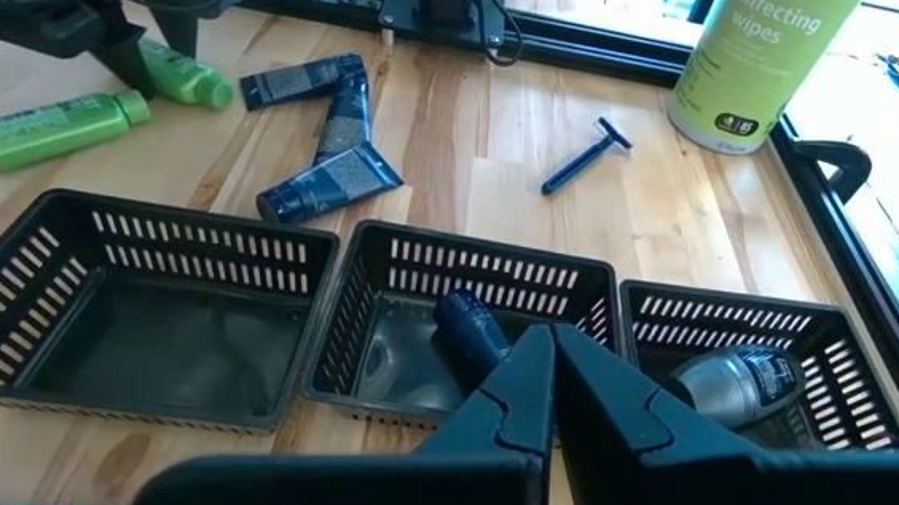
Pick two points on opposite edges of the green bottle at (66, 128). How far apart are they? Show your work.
Actual span ≈ 3.2 cm
Edge pixels: (60, 103), (72, 150)
Span in pixels = √((72 − 60)² + (150 − 103)²) = 49 px
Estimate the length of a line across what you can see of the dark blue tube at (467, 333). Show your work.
Actual span ≈ 3.0 cm
Edge pixels: (453, 348), (490, 311)
Span in pixels = √((490 − 453)² + (348 − 311)²) = 52 px
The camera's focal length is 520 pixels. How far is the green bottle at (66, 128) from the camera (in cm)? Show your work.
Depth = focal length × actual span ÷ span in pixels = 520 × 3.2 ÷ 49 = 34.0 cm
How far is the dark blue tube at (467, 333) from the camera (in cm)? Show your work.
Depth = focal length × actual span ÷ span in pixels = 520 × 3.0 ÷ 52 = 30.0 cm
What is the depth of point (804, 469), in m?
0.035
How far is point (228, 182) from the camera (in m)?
0.365
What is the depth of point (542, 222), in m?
0.402
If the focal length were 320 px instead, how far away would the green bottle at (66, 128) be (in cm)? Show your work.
Depth = focal length × actual span ÷ span in pixels = 320 × 3.2 ÷ 49 = 20.9 cm
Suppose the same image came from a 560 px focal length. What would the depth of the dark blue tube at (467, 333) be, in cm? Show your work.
Depth = focal length × actual span ÷ span in pixels = 560 × 3.0 ÷ 52 = 32.3 cm
